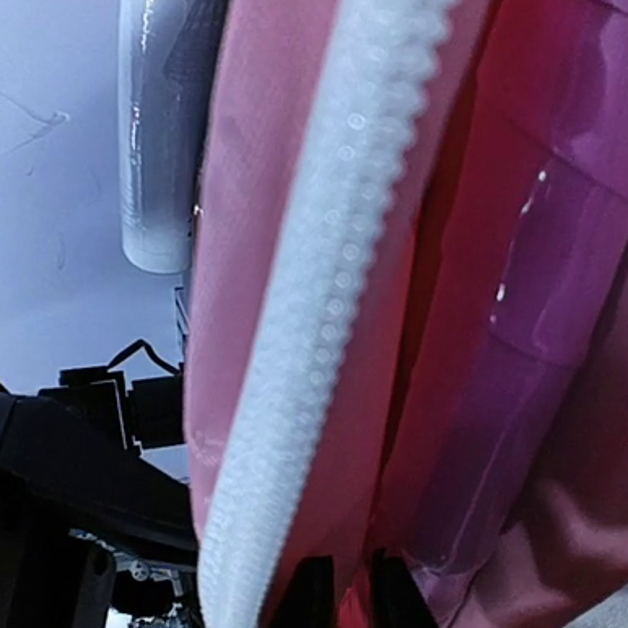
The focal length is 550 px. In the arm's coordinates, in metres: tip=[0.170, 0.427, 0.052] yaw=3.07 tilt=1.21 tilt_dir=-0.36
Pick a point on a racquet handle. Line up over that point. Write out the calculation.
Racquet handle: pixel (545, 306)
Spot straight below the gripper: (433, 557)
Error right in the picture ≈ 0.015 m
Error up in the picture ≈ 0.052 m
Picture right, in the arm's axes = (cos(yaw), sin(yaw)) = (cos(3.07), sin(3.07)) = (-0.997, 0.072)
Picture up, in the arm's axes = (-sin(yaw), cos(yaw)) = (-0.072, -0.997)
Move = error right · picture right + error up · picture up = 0.015 · (-0.997, 0.072) + 0.052 · (-0.072, -0.997) = (-0.019, -0.051) m
Target = tip + move = (0.170, 0.427) + (-0.019, -0.051) = (0.151, 0.376) m
Distance to move = √((-0.019)² + (-0.051)²) = 0.054 m
Lined up to begin with (within 0.02 m)? 0.054 ≥ 0.02, so no
